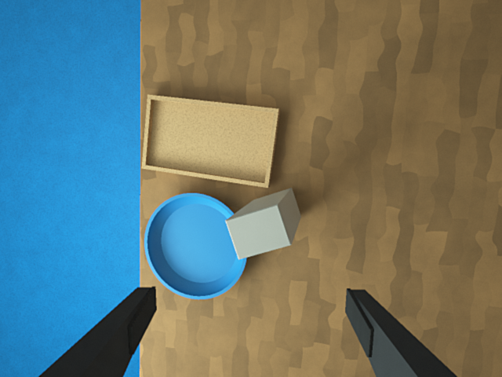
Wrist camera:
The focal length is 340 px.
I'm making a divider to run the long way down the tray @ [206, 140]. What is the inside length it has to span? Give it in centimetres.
14.5
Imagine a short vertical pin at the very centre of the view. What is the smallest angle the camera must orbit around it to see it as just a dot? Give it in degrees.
14
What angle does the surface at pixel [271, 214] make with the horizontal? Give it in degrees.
0
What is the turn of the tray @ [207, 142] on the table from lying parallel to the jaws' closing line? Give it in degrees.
7
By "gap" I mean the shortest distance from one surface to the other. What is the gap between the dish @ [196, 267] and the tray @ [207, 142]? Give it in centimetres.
1.9
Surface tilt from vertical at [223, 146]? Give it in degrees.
90
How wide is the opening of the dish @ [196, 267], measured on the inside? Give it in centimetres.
11.9
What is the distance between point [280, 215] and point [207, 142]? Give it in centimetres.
16.3
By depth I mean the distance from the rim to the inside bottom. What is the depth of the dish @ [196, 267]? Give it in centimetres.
1.4
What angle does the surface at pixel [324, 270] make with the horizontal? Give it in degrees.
0
